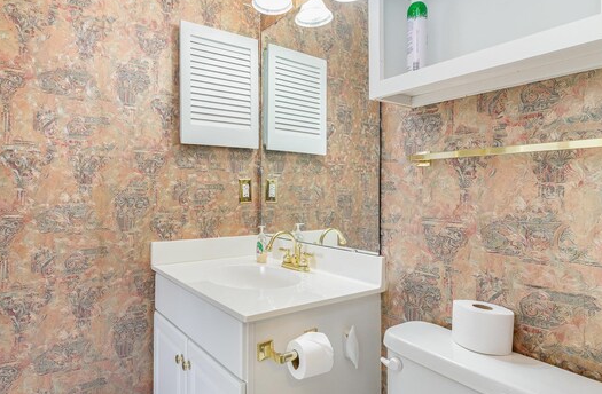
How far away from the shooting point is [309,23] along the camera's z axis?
162cm

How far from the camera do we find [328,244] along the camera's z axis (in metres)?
1.50

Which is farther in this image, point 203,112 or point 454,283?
point 203,112

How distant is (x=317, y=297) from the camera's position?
1133 millimetres

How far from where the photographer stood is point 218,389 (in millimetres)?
1063

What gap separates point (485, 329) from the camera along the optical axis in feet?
3.07

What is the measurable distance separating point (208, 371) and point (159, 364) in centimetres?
50

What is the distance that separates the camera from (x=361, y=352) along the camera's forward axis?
4.02 ft

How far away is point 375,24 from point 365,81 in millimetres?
280

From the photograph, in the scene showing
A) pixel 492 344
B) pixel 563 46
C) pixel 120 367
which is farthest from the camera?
pixel 120 367

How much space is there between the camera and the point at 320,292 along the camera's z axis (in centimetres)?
119

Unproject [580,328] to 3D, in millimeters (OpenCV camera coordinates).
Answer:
(639, 303, 895)

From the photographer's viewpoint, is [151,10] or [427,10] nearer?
[427,10]

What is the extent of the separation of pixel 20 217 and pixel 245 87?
1096 millimetres

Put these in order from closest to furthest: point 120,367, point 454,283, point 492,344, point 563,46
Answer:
1. point 563,46
2. point 492,344
3. point 454,283
4. point 120,367

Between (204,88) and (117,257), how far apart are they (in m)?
0.83

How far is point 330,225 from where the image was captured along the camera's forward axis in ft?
4.95

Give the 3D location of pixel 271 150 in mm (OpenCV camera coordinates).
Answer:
(-151, -228, 1837)

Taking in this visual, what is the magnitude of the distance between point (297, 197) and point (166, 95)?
2.43 feet

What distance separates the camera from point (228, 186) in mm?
1796

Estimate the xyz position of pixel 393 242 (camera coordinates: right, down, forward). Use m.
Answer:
(0.31, 0.15, 1.28)

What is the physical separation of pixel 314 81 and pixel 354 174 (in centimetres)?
47
